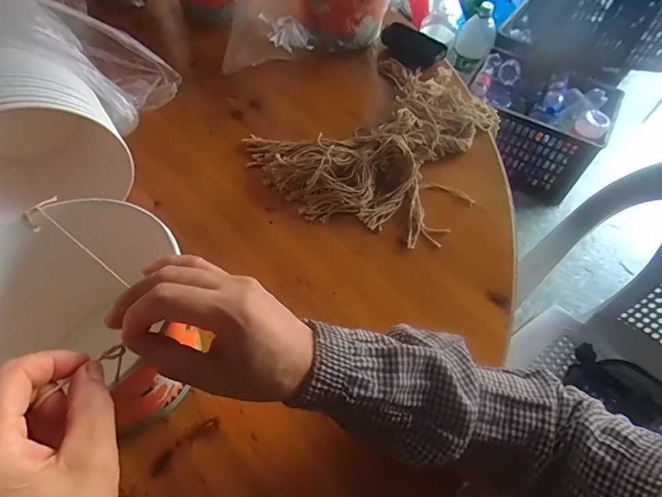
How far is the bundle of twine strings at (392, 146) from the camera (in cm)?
55.1
